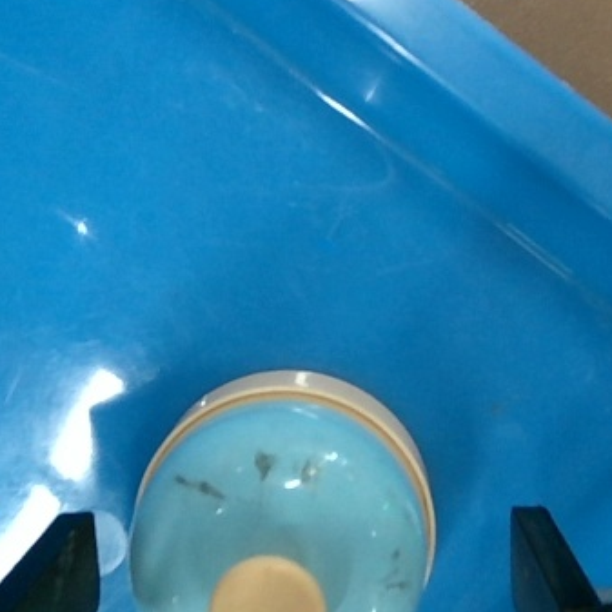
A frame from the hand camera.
the tray located at column 135, row 137 distance (gripper tips) ... 9.6 centimeters.
